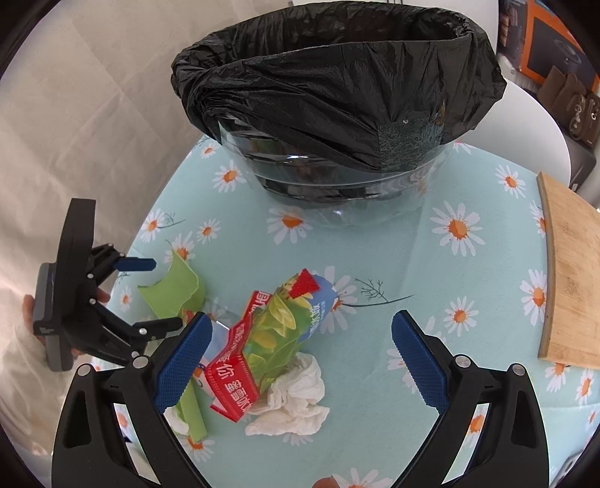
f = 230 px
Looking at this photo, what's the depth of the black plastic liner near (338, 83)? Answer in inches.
3.1 in
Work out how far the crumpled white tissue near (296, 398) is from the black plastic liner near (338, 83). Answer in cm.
20.1 cm
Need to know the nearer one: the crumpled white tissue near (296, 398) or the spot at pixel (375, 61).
the spot at pixel (375, 61)
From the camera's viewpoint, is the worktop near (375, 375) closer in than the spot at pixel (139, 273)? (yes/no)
yes
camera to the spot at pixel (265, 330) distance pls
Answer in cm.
13.3 cm
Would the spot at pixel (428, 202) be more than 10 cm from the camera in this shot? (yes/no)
yes
